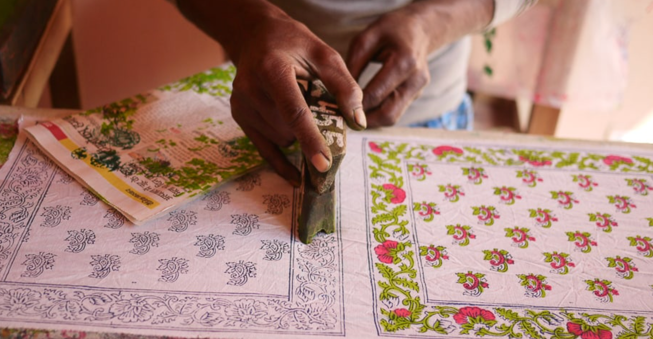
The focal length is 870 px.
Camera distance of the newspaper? 0.984 m
